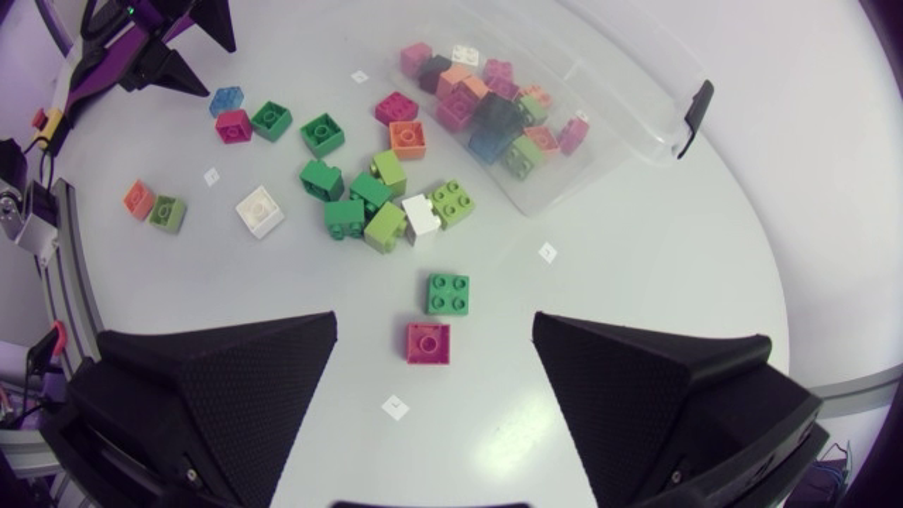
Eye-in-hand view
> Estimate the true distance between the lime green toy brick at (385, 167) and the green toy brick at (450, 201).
62mm.
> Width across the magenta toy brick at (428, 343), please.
31mm.
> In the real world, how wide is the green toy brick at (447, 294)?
31mm.
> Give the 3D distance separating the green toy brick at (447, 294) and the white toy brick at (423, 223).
58mm.
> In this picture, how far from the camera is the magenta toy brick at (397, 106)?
300mm.
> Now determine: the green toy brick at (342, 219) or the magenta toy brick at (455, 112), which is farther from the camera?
The magenta toy brick.
